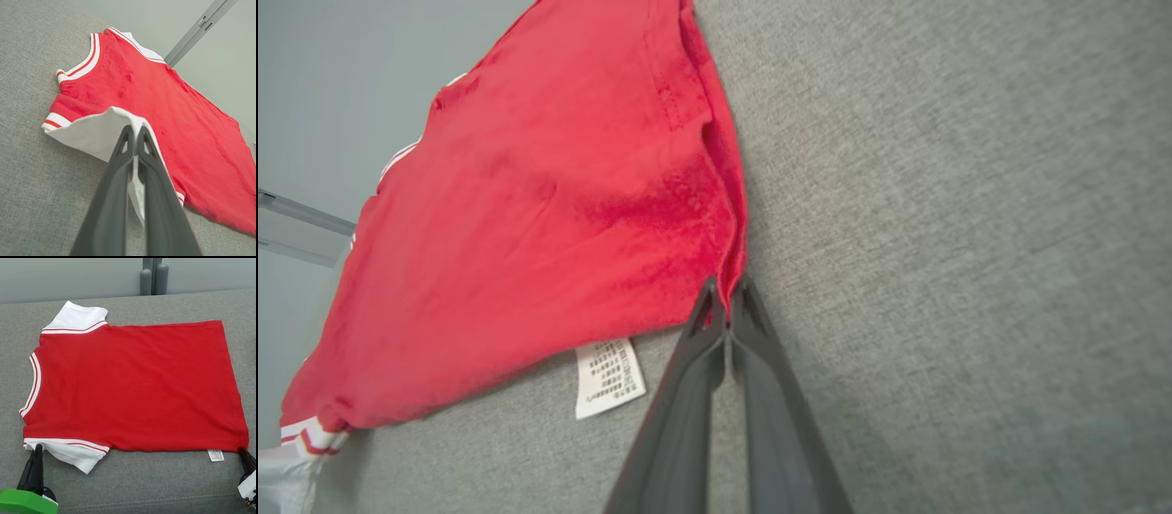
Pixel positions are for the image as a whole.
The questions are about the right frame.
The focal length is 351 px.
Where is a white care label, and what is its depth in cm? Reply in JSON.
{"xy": [608, 374], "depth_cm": 11.1}
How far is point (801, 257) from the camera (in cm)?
9.0
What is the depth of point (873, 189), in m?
0.085
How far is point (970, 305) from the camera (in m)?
0.072
